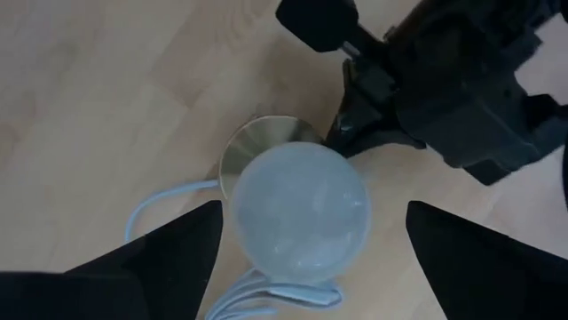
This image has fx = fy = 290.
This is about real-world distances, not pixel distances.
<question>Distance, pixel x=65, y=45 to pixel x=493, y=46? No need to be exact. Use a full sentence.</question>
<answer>The real-world distance between pixel x=65, y=45 and pixel x=493, y=46 is approximately 11 inches.</answer>
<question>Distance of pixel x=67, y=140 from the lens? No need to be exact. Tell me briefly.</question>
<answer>From the lens, pixel x=67, y=140 is about 9 inches away.</answer>
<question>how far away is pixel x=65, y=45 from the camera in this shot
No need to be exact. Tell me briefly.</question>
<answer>Judging by eye, pixel x=65, y=45 is 8 inches from the camera.</answer>
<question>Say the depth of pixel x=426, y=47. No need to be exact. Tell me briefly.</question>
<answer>The distance from the camera to pixel x=426, y=47 is 6 inches.</answer>
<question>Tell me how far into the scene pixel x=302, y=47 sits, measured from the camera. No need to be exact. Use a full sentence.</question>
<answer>The estimated depth of pixel x=302, y=47 from the camera is 10 inches.</answer>
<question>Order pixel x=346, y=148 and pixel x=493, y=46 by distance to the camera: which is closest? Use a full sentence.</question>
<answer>Of pixel x=346, y=148 and pixel x=493, y=46, nearest the camera position is pixel x=493, y=46.</answer>
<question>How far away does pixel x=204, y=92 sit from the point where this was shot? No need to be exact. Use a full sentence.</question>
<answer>From where the picture was taken, pixel x=204, y=92 is about 9 inches away.</answer>
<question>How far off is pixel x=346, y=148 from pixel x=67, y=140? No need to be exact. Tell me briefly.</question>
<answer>The distance from pixel x=67, y=140 to pixel x=346, y=148 is 9 inches.</answer>
